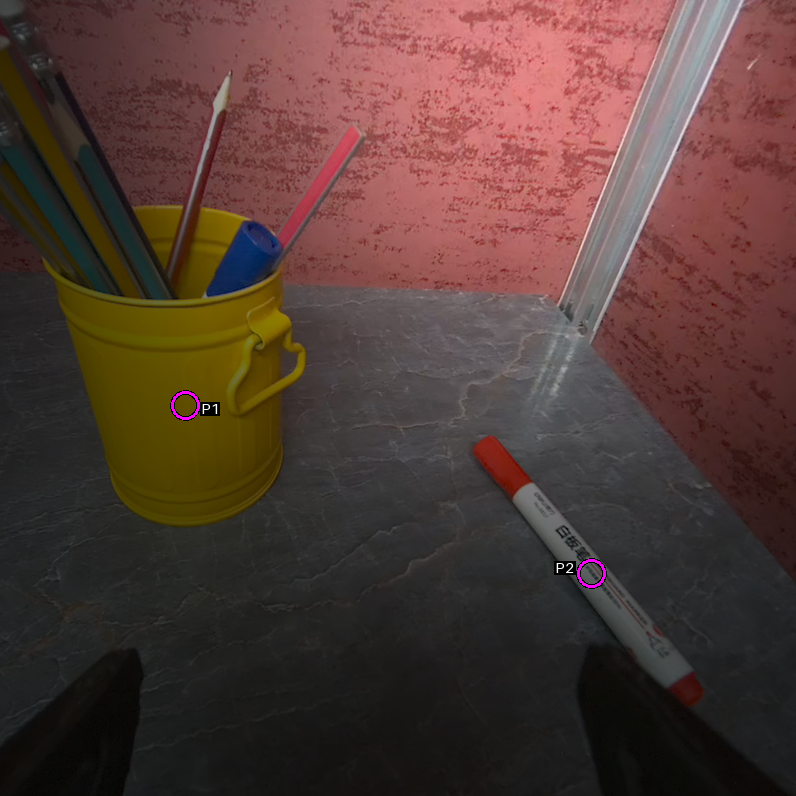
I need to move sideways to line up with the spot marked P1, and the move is 6.9 centimeters to the left.
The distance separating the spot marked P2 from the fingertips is 16.9 centimeters.
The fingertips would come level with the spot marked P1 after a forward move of 10.8 centimeters.
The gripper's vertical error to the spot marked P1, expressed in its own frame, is 0.4 centimeters up.
